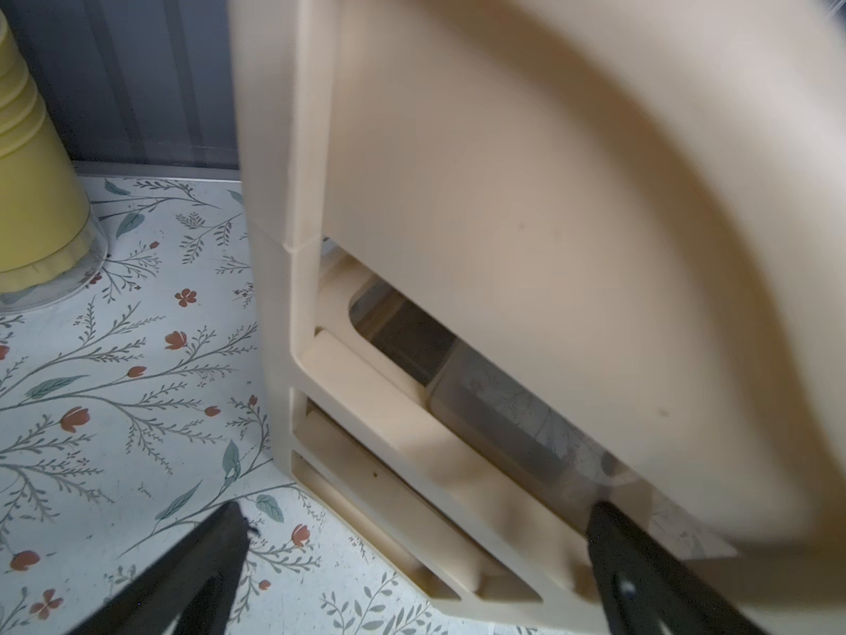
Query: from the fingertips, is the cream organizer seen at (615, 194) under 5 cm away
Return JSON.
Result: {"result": false}
